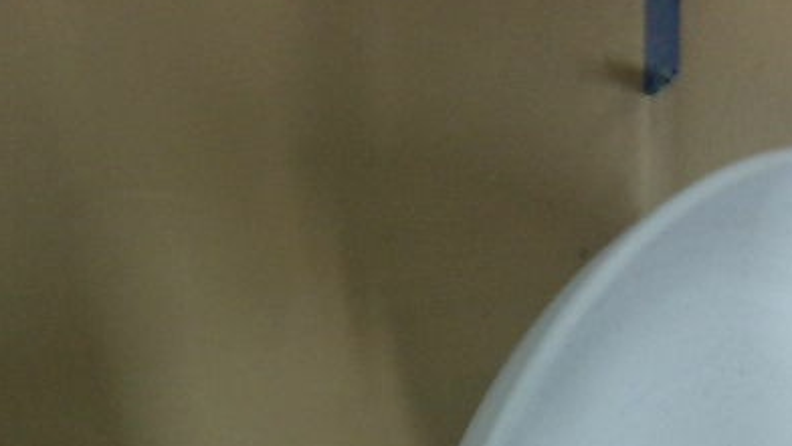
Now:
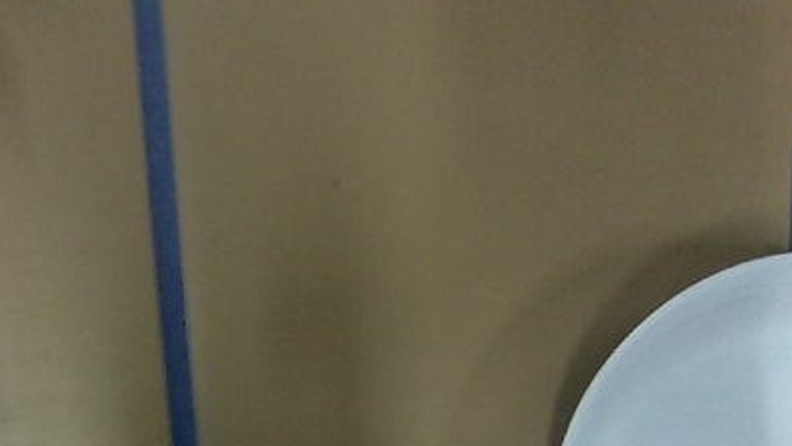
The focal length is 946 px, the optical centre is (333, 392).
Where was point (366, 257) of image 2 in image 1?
[11, 196]
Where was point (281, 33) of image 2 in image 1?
out of view
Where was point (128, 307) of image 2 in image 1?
out of view
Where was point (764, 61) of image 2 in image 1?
out of view
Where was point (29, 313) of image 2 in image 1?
out of view
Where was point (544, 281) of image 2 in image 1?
[304, 197]
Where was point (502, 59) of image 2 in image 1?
out of view
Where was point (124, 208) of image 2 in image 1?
out of view
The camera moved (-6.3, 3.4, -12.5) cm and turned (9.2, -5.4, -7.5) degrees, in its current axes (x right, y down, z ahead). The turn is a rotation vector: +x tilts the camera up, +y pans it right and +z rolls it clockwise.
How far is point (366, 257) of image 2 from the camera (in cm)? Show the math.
In image 1: (11, 196)
Lens distortion: small
Corrected for the turn = (11, 196) rotated by (-9.2, 5.4, 7.5) degrees = (131, 321)
Parallax in x = 131 - 366 = -235 px
Pixels from centre = 131 - 333 = -202 px
Depth = (focal length * move right - pixels from centre * move ahead) / parallax = (946 * (-6.3) - (-202) * (-12.5)) / (-235) = (-5959.8 - 2525) / (-235) = -8484.8 / (-235) = 36.1 cm
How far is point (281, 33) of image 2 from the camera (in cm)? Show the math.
In image 1: out of view, so can't triangulate
Depth by eye ~ 33.9 cm
